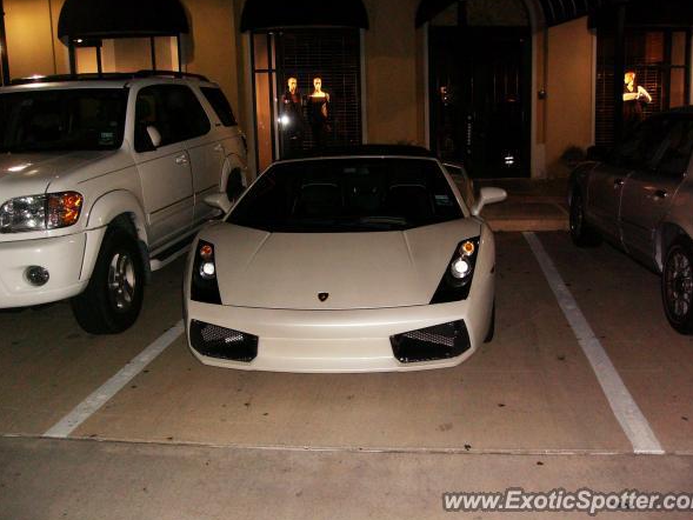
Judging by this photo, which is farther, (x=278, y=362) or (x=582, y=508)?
(x=278, y=362)

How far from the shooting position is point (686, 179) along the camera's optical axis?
20.9ft

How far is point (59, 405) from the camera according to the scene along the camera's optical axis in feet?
17.7

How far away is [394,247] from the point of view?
559 centimetres

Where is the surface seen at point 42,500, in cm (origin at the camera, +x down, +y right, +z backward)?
(117, -147, -414)

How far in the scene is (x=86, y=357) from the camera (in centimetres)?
634

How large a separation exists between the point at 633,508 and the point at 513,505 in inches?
21.5

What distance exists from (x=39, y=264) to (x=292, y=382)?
1926 mm

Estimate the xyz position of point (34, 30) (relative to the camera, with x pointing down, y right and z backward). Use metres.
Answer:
(-4.27, -5.79, -15.78)

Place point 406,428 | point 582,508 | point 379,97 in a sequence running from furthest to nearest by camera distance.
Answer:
point 379,97, point 406,428, point 582,508

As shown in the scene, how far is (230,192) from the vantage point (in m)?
9.22

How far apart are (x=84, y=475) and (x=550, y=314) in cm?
419

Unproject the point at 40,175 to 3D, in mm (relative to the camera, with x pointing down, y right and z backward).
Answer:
(-602, -2187, -6087)

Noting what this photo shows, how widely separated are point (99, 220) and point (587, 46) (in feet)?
38.9

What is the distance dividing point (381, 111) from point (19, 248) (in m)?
10.5

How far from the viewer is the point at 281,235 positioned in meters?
5.88

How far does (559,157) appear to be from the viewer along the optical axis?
15.9m

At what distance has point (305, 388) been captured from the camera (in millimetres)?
5584

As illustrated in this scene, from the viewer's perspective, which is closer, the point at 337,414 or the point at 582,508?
the point at 582,508

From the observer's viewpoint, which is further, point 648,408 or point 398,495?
point 648,408

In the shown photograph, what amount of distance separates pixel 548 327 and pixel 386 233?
1.81 meters

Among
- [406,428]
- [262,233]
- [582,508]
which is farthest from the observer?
[262,233]

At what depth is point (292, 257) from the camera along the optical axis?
218 inches
